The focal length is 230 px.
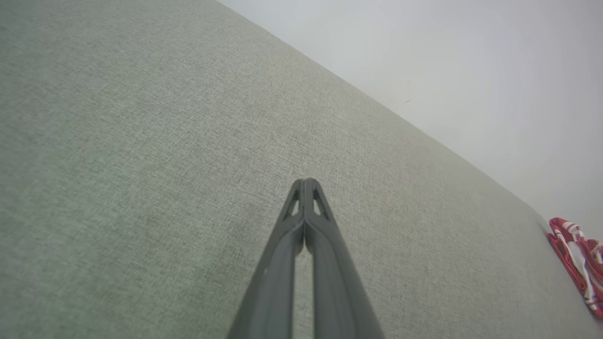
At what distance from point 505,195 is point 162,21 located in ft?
2.134

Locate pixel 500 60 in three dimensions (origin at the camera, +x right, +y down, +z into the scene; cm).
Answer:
(45.6, -27.4, 50.6)

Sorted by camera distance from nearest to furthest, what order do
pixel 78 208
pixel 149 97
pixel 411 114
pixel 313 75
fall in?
pixel 78 208 < pixel 149 97 < pixel 313 75 < pixel 411 114

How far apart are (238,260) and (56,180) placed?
11.1 cm

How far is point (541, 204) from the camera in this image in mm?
740

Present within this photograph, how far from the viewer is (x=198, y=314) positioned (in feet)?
0.391

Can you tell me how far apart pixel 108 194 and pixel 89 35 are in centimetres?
15.8

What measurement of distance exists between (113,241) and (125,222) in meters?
0.011

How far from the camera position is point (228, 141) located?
0.183m

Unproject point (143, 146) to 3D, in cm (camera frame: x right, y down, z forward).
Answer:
(-10.7, -2.2, 15.0)

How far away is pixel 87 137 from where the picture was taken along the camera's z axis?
136 mm

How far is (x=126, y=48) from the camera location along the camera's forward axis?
190 mm

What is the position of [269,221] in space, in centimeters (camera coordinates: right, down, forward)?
(-2.4, 3.0, 16.2)

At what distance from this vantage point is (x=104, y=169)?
132 mm

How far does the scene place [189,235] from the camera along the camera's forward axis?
0.445 ft

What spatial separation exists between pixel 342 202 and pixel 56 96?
0.221 metres

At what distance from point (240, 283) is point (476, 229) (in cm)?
29.6

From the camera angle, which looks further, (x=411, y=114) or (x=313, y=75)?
(x=411, y=114)

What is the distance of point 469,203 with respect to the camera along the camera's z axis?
319 millimetres

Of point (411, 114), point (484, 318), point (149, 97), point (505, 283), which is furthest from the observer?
point (411, 114)

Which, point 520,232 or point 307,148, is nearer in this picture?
point 307,148

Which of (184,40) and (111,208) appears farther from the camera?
(184,40)

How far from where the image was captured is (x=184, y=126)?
17.1 cm
